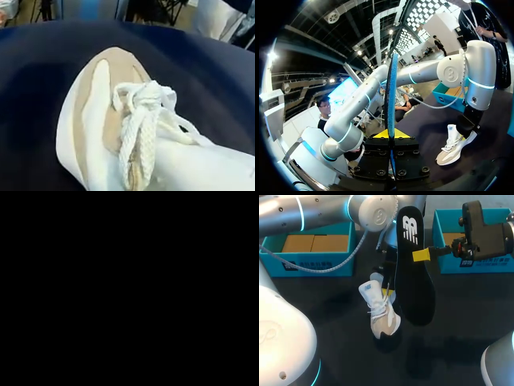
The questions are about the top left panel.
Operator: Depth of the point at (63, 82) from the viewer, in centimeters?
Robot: approx. 29.6 cm
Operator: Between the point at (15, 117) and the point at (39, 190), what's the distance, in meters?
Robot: approx. 0.117 m
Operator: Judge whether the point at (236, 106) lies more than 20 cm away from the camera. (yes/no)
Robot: yes
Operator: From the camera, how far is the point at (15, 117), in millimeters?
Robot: approx. 243 mm
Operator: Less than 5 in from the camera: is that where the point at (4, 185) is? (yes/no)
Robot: no
